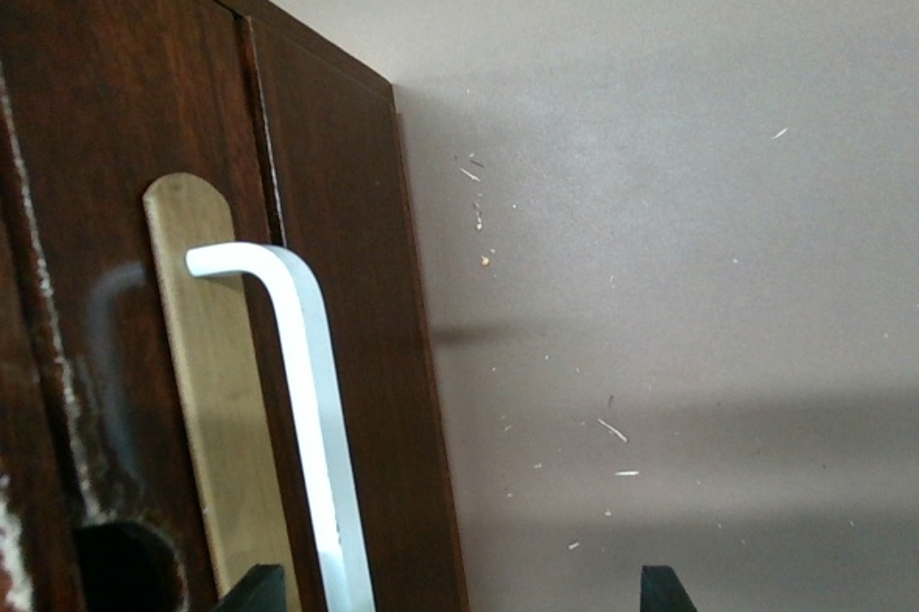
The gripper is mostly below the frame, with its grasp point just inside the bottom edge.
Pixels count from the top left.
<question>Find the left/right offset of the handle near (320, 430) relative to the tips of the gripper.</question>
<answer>left: 3.7 cm</answer>
